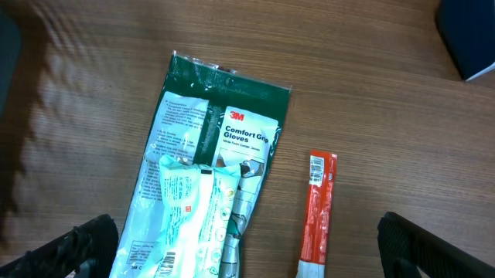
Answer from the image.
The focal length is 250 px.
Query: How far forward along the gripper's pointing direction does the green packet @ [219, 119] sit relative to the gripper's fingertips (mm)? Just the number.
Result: 182
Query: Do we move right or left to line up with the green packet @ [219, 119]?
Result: left
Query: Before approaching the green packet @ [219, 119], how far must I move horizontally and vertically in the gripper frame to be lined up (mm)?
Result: 31 left, then 27 down
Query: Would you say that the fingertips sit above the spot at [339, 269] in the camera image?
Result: yes
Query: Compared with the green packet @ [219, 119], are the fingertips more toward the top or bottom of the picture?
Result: bottom
